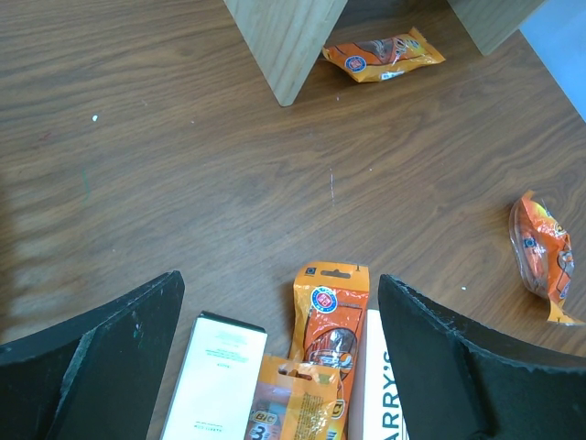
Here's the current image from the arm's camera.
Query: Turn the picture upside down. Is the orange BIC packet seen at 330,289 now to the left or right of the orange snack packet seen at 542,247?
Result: Right
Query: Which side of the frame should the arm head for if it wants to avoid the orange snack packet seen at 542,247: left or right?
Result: Left
